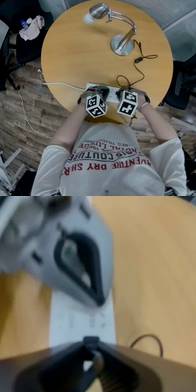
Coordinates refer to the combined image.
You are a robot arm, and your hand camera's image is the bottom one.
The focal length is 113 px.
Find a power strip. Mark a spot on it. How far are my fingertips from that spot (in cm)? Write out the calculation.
Where the fingertips would meet: at (83, 340), depth ≈ 10.7 cm
Power strip: at (84, 323), depth ≈ 15.5 cm
Forward = object depth - fingertip depth = 15.5 - 10.7 = 4.8 cm
Right of the fingertips ≈ -0.2 cm
Down from the fingertips ≈ -0.3 cm
Straight-line distance = sqrt(forward^2 + right^2 + down^2) = sqrt(4.8^2 + (-0.2)^2 + (-0.3)^2) = 4.8 cm
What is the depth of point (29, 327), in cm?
17.2
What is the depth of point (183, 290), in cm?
19.6
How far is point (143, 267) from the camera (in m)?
0.214
